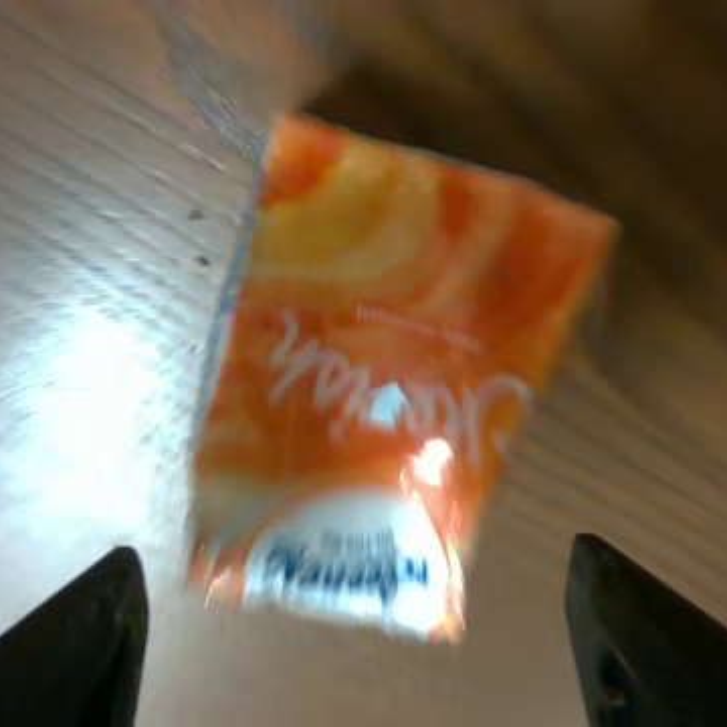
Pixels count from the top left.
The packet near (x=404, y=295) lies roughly 0.045 m from the fingertips.
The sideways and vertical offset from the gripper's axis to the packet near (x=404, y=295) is 0.009 m right and 0.040 m up.
